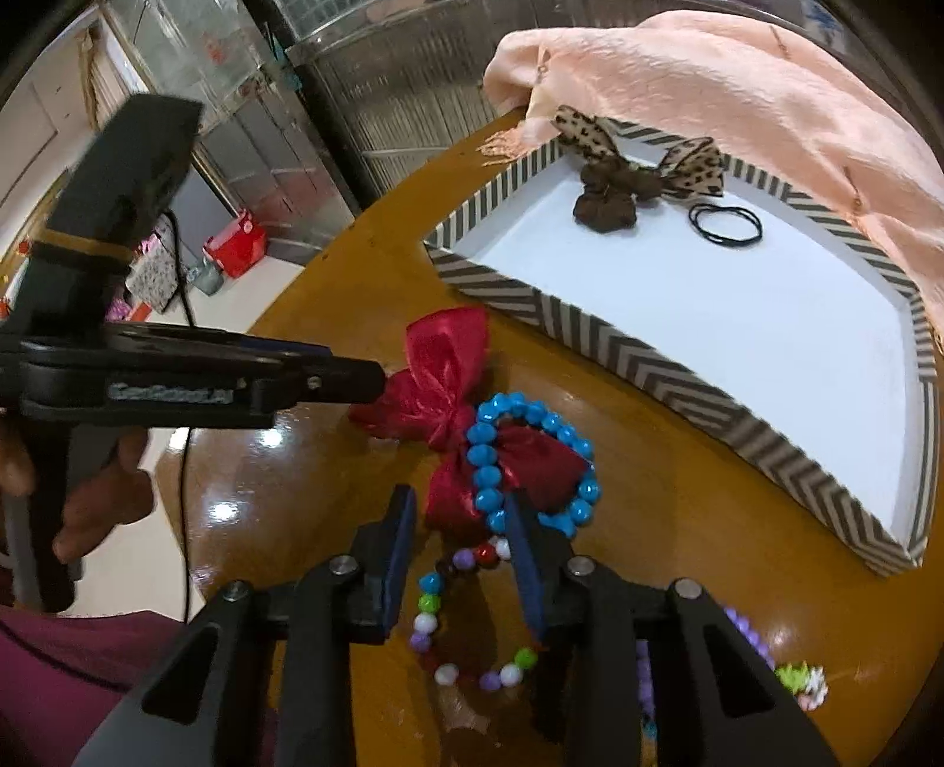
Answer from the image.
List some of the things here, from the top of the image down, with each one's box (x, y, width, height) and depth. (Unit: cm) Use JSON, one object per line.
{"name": "brown bow hair tie", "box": [553, 105, 171, 127], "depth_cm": 19.4}
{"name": "black hair tie", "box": [689, 203, 74, 44], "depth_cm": 19.4}
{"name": "red bag", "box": [204, 209, 63, 69], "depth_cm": 197.0}
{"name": "red fabric bow", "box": [349, 307, 239, 236], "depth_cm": 16.3}
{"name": "multicolored bead bracelet", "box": [466, 392, 135, 147], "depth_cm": 14.1}
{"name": "multicolored bead bracelet", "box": [409, 537, 129, 155], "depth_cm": 13.7}

